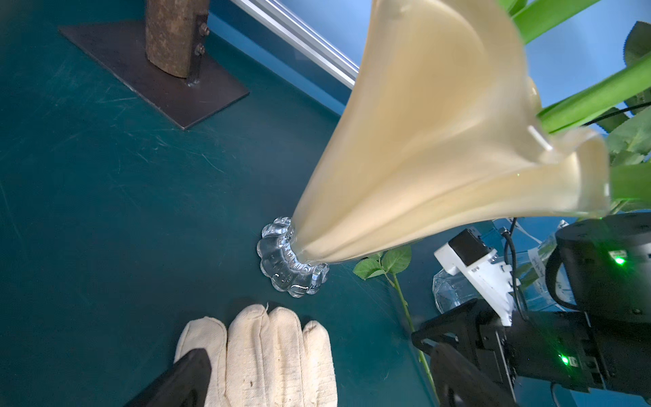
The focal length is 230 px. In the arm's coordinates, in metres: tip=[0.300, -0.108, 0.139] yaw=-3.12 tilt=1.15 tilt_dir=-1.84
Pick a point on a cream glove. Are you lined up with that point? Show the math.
Cream glove: at (268, 352)
Spot straight below the gripper: (239, 363)
Offset right in the picture ≈ 0.021 m
Offset up in the picture ≈ 0.008 m
Picture right, in the arm's axes = (cos(yaw), sin(yaw)) = (cos(-3.12), sin(-3.12)) = (-1.000, -0.022)
Picture up, in the arm's axes = (-sin(yaw), cos(yaw)) = (0.022, -1.000)
Move = offset right × picture right + offset up × picture up = 0.021 × (-1.000, -0.022) + 0.008 × (0.022, -1.000) = (-0.021, -0.008) m
Goal = tip + move = (0.300, -0.108) + (-0.021, -0.008) = (0.279, -0.116) m
Length of the move = √((-0.021)² + (-0.008)²) = 0.022 m
Lined up (within 0.02 m)? 0.022 ≥ 0.02, so no
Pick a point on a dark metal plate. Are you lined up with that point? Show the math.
Dark metal plate: at (152, 70)
Spot straight below the gripper: (239, 363)
Offset right in the picture ≈ -0.151 m
Offset up in the picture ≈ 0.264 m
Picture right, in the arm's axes = (cos(yaw), sin(yaw)) = (cos(-3.12), sin(-3.12)) = (-1.000, -0.022)
Picture up, in the arm's axes = (-sin(yaw), cos(yaw)) = (0.022, -1.000)
Move = offset right × picture right + offset up × picture up = -0.151 × (-1.000, -0.022) + 0.264 × (0.022, -1.000) = (0.157, -0.261) m
Goal = tip + move = (0.300, -0.108) + (0.157, -0.261) = (0.457, -0.369) m
Length of the move = √(0.157² + (-0.261)²) = 0.305 m
Lined up (within 0.02 m)? 0.305 ≥ 0.02, so no
